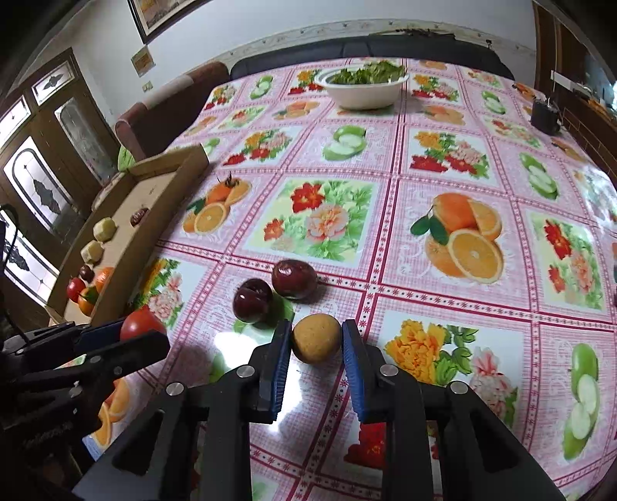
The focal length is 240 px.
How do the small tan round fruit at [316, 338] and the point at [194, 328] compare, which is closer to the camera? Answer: The small tan round fruit at [316, 338].
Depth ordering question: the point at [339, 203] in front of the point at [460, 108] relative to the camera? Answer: Yep.
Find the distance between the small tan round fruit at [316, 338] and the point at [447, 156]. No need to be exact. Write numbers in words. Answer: Two hundred thirty-six millimetres.
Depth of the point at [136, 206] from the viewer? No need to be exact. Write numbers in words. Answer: Two hundred ninety-one millimetres.
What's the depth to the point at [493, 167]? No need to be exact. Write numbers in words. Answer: One hundred ninety-one millimetres.
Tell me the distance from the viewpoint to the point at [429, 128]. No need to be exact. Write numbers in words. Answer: Two hundred forty-nine millimetres.
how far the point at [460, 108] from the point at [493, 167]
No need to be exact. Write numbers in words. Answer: One hundred ninety millimetres.
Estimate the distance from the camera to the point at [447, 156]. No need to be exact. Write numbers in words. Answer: Two hundred twelve millimetres.
